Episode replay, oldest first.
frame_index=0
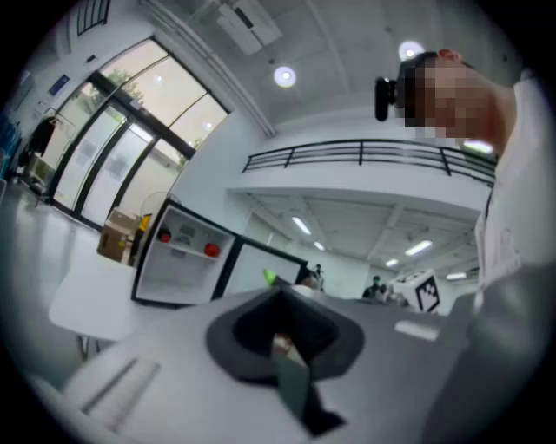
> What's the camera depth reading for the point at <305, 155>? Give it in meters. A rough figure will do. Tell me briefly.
It's roughly 2.7 meters from the lens.
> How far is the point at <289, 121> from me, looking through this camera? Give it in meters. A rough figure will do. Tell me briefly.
Estimated at 3.5 meters.
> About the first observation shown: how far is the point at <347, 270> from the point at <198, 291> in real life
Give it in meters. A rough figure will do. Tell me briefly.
Around 6.1 meters, point to point.
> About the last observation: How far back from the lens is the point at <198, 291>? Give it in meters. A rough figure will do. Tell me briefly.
Roughly 0.7 meters from the viewpoint.
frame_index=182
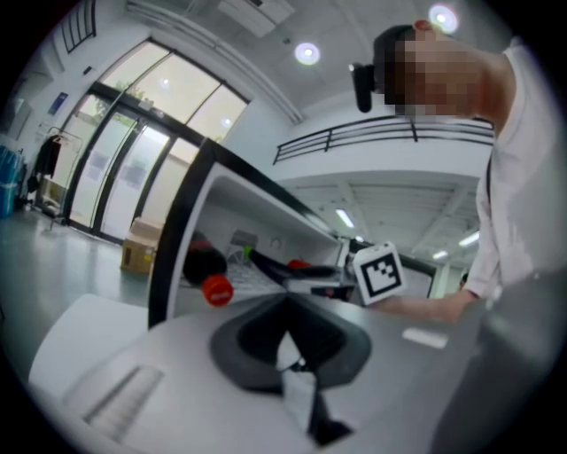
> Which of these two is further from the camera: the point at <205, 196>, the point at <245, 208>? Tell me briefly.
That's the point at <245, 208>.
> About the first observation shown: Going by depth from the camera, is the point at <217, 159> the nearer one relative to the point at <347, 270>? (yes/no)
yes
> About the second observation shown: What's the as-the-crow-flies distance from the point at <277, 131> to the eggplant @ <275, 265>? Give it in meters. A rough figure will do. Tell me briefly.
That's roughly 4.1 meters.
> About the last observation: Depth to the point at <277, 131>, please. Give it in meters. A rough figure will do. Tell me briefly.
The depth is 3.3 meters.
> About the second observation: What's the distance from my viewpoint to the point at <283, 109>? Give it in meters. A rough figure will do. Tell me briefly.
Close to 3.2 meters.
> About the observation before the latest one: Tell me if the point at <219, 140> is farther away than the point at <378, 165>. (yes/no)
yes
